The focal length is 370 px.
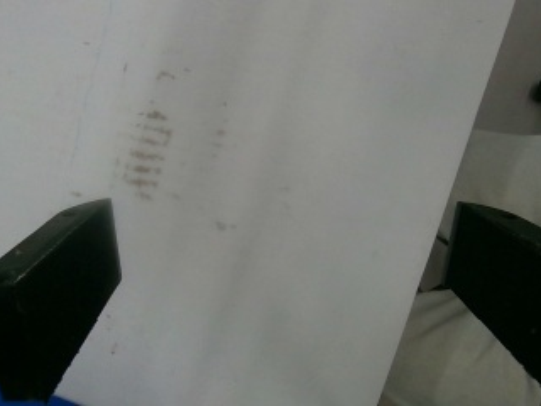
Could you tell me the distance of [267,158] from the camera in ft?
0.960

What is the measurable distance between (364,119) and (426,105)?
0.048 meters

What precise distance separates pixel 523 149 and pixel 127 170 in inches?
15.84

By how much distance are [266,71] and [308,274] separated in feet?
0.539

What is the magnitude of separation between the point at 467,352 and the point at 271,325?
0.844 feet

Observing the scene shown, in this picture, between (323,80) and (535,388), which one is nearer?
(323,80)

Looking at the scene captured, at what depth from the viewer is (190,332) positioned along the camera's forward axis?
300 millimetres

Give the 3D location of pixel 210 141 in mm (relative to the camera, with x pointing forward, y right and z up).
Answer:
(293, -49, 50)

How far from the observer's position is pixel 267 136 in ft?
0.958

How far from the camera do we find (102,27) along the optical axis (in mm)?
291

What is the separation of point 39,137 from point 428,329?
452mm

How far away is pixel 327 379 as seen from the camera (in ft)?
0.984

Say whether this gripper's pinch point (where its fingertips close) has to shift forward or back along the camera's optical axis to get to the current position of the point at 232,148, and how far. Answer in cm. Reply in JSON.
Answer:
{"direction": "forward", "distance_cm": 17.9}

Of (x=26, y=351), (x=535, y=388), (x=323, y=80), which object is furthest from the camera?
(x=535, y=388)

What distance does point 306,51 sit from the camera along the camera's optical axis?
289mm

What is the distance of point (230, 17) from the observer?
0.289 meters

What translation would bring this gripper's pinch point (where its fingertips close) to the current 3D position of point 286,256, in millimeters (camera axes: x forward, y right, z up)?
(182, 11, -35)

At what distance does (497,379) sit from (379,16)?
391 mm

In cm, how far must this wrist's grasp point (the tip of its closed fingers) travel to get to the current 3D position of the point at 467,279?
5.2

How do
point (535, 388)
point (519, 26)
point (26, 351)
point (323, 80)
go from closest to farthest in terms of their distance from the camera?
point (26, 351)
point (323, 80)
point (535, 388)
point (519, 26)

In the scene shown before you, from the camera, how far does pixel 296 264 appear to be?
0.296m

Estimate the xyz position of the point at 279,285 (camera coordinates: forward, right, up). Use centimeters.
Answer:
(29.7, 0.7, -6.6)

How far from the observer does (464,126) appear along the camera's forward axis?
0.948ft

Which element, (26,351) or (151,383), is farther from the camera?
(151,383)

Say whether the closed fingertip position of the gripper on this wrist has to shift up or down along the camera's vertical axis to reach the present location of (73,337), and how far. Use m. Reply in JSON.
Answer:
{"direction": "down", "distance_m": 0.022}

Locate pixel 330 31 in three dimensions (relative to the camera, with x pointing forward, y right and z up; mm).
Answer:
(288, 46, 133)

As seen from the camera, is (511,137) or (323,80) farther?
(511,137)
